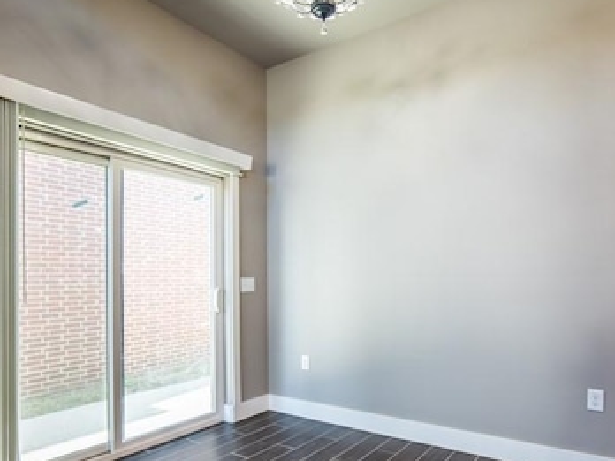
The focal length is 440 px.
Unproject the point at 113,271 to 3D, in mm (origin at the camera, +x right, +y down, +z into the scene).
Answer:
(-1269, 284, 2898)

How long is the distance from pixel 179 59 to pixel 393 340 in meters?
2.60

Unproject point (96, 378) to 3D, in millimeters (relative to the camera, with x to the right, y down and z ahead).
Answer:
(-1359, 968, 2764)

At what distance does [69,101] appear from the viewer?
103 inches

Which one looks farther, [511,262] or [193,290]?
[193,290]

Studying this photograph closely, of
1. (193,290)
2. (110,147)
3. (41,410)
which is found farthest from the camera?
(193,290)

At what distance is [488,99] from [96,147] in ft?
8.36

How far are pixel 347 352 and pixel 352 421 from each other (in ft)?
1.78

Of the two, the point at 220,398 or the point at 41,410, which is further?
the point at 220,398

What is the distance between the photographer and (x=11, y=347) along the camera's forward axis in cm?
224

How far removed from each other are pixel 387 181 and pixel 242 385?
207 centimetres

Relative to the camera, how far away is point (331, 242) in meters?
3.65

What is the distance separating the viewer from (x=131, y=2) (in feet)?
10.3

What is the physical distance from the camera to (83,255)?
9.17 feet

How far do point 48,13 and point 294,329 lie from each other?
8.98ft

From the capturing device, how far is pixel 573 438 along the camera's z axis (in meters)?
2.47

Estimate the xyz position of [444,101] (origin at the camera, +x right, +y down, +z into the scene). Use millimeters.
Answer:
(951, -869, 3174)

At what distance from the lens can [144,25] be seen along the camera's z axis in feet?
10.4

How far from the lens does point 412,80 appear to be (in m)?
3.34

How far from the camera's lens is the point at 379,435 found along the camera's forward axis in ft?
10.4

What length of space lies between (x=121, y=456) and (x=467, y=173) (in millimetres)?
2981

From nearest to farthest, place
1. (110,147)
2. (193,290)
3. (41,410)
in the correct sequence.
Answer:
(41,410) → (110,147) → (193,290)

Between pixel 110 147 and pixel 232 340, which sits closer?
pixel 110 147
